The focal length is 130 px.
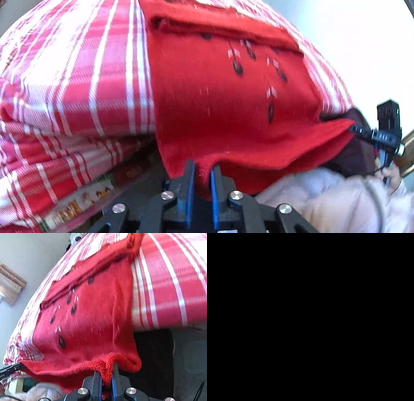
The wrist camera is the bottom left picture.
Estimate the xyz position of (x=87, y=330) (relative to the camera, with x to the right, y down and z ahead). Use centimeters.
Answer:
(-3.0, 2.5, 23.1)

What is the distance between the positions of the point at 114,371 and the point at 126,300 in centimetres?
11.9

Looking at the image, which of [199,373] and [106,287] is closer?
[106,287]

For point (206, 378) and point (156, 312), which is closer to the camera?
point (156, 312)

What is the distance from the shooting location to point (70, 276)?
40.4 cm

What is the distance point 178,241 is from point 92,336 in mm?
259

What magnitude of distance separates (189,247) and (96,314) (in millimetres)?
217

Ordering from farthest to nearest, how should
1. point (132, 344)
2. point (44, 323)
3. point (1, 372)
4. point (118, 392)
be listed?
1. point (44, 323)
2. point (1, 372)
3. point (132, 344)
4. point (118, 392)

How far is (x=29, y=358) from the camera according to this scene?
44.4 cm

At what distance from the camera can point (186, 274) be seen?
0.490ft

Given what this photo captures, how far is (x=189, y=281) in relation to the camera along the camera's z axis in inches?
5.65

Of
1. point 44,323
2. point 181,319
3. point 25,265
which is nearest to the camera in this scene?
point 181,319

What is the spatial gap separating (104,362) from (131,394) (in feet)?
0.156

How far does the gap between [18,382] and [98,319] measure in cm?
49.5

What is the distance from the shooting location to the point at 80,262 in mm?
491

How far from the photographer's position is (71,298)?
1.060 ft

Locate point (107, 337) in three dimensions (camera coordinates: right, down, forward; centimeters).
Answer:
(0.7, 3.3, 20.8)

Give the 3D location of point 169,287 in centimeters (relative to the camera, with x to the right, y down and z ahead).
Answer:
(9.4, -4.5, 16.0)

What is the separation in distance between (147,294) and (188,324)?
74mm

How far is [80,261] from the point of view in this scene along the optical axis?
0.487 m

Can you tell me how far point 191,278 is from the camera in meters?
0.143

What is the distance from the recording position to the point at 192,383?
497mm

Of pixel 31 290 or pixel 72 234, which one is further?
pixel 31 290
